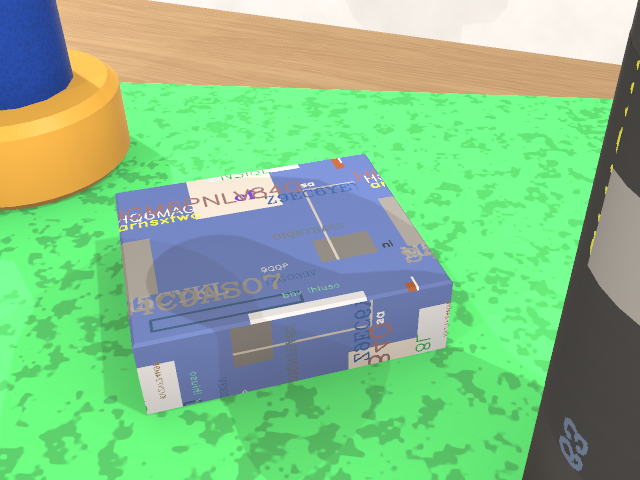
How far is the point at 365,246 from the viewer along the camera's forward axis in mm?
214

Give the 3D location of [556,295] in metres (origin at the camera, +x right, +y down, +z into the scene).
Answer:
(0.076, 0.018, 0.235)

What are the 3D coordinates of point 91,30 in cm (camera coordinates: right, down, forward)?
(-13.7, -12.6, 43.6)

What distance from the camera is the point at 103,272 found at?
0.814ft

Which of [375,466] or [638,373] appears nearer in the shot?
[638,373]

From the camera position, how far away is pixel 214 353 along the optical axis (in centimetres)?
19.1

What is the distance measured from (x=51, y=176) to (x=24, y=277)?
4.5 cm

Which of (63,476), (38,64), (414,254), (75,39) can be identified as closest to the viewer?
(63,476)

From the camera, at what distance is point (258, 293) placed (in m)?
0.197

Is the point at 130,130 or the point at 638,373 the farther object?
the point at 130,130

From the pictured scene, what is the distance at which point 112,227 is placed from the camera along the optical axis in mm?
269

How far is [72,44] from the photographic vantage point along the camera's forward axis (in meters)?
0.419

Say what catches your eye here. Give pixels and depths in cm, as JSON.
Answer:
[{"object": "box", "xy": [273, 280], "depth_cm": 20.2}]

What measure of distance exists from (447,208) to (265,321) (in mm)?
112

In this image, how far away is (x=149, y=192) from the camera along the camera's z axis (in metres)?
0.239

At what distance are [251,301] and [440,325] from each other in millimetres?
55

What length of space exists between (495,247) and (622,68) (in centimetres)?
15.0

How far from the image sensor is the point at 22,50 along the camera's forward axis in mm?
263
